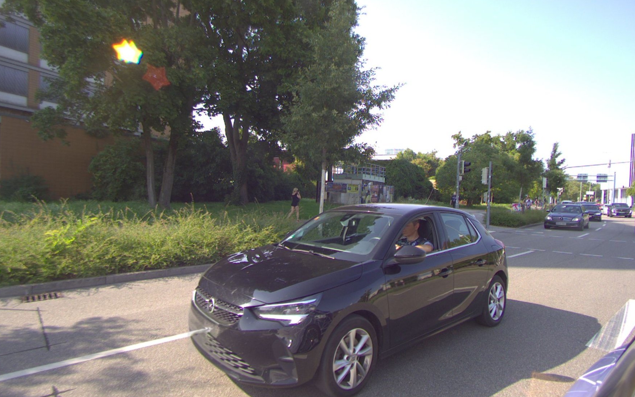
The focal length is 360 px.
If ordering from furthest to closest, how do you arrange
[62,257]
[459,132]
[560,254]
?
[459,132]
[560,254]
[62,257]

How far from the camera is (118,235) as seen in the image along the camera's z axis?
6633 millimetres

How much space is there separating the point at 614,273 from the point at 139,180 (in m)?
23.2

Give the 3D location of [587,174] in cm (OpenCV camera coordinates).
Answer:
(5719, -488, 7868)

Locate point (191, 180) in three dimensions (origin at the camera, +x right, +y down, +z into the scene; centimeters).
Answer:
(-918, -121, 2570)

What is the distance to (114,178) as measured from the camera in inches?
873

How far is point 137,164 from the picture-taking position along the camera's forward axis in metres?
22.7

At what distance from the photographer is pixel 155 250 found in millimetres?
6622

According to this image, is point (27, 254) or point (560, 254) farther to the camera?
point (560, 254)

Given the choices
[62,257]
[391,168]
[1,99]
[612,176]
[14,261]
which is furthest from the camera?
[612,176]

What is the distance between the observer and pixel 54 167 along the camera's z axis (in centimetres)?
2088

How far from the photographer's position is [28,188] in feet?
60.3

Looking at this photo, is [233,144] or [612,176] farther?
[612,176]

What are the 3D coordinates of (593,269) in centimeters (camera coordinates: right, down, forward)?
(599, 150, 806)

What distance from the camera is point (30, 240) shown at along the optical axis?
591 cm

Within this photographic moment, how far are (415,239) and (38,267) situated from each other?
5803mm

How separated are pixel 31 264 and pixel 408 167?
45.9 m

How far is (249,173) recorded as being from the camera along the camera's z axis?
25444mm

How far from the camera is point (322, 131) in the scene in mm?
9939

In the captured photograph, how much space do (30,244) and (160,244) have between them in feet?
6.78

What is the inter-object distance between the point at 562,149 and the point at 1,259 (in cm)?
3847

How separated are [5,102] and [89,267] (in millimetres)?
32515

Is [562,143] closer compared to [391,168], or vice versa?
[562,143]
